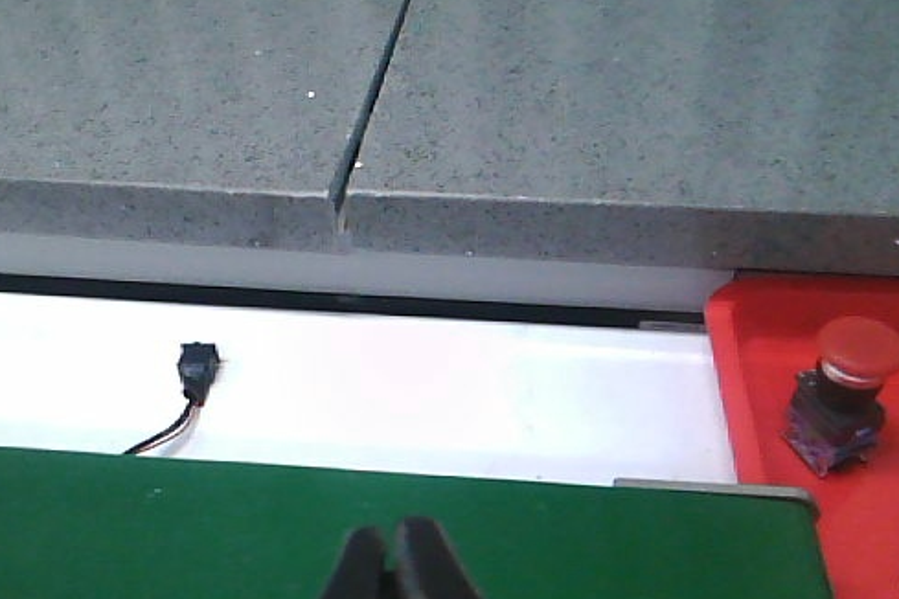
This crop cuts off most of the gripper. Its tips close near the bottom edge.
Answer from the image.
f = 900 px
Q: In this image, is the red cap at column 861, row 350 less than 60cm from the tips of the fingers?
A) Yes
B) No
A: A
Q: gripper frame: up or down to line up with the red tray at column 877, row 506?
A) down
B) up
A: A
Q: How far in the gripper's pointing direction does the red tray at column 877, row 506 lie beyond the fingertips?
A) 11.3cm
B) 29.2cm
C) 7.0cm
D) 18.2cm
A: B
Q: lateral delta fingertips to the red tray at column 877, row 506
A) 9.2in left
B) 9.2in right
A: B
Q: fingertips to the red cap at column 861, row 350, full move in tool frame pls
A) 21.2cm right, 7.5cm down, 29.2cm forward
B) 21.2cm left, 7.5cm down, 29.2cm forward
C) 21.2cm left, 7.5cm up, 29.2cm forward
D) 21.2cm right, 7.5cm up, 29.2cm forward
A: A
